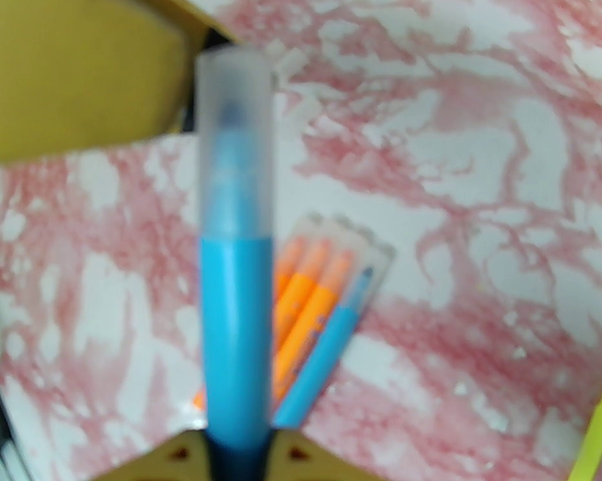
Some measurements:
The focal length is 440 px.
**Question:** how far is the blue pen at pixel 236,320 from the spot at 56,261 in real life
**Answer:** 32.6 centimeters

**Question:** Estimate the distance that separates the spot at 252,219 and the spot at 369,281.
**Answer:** 16.8 centimeters

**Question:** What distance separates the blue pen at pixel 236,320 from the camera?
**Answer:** 7.8 centimeters

